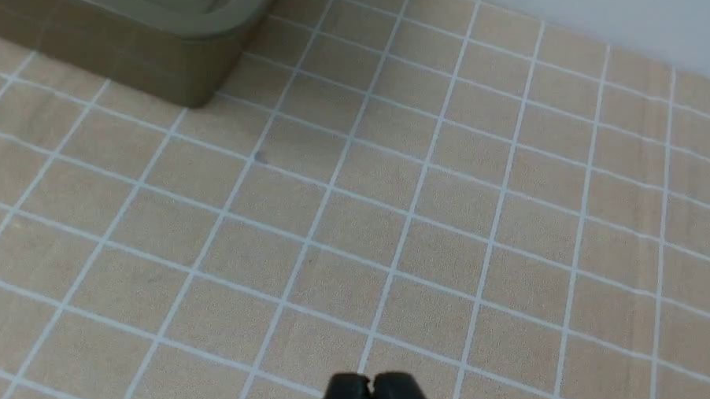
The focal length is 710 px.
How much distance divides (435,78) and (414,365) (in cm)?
20.2

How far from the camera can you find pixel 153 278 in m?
0.353

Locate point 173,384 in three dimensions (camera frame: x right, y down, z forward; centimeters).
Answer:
(-8.3, 8.5, 32.4)

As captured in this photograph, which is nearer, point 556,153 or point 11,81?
point 11,81

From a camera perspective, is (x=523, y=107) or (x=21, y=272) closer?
(x=21, y=272)

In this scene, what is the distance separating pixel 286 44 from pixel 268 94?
0.046m

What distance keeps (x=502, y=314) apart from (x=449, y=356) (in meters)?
0.040

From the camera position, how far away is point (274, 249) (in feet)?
1.229

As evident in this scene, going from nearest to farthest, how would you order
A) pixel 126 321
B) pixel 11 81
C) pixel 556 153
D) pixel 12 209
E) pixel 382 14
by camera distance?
pixel 126 321, pixel 12 209, pixel 11 81, pixel 556 153, pixel 382 14

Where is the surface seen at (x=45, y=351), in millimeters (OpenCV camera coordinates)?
(-142, 70, 323)

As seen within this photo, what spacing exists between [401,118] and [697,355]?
0.698ft

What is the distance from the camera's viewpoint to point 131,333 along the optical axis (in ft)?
1.100

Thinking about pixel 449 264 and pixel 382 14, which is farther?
pixel 382 14

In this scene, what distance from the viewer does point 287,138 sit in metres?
0.419

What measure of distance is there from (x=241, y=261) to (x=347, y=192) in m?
0.075

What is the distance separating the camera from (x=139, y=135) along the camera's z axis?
403 millimetres

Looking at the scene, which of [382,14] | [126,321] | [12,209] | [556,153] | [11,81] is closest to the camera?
[126,321]

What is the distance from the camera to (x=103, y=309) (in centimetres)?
33.9

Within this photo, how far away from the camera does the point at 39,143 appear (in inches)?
15.33

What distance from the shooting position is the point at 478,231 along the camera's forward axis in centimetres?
40.3

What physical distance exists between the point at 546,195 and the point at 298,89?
0.163m

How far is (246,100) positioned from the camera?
43.1 centimetres

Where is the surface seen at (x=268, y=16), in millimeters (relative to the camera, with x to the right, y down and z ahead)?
(-57, -119, 476)
